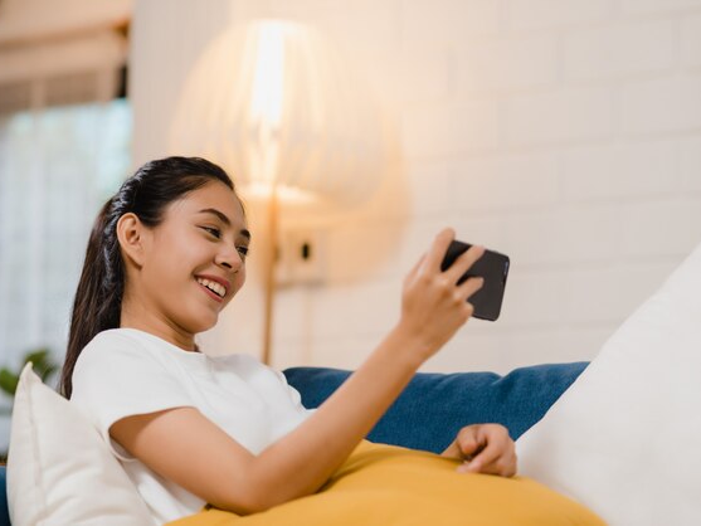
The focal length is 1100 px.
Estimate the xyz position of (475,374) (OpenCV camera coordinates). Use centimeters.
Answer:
(19, 17, 166)

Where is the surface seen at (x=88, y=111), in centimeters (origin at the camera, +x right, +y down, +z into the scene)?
(-93, -54, 391)

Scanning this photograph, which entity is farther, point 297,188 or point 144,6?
point 144,6

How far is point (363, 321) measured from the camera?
8.25 ft

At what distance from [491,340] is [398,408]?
80 centimetres

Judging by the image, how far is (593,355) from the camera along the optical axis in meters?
2.28

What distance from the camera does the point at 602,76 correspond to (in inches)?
93.0

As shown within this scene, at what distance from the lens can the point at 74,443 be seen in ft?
3.84

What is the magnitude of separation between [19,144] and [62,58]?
0.37m

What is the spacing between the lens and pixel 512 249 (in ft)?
7.85

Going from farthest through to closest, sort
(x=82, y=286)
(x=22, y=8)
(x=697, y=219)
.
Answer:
(x=22, y=8), (x=697, y=219), (x=82, y=286)

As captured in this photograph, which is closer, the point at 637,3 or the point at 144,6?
the point at 637,3

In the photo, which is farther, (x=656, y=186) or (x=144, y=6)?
(x=144, y=6)

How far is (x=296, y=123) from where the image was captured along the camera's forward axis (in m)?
2.35

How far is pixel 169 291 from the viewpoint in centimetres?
146

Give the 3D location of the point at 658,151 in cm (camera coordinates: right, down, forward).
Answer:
(65, -23, 229)

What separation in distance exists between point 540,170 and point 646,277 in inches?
12.9

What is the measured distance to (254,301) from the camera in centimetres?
262

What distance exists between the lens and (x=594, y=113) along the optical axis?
236cm

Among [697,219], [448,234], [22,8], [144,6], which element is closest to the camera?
[448,234]

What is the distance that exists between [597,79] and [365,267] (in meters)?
0.66

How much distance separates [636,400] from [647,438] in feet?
0.18

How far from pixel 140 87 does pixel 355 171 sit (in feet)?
2.46
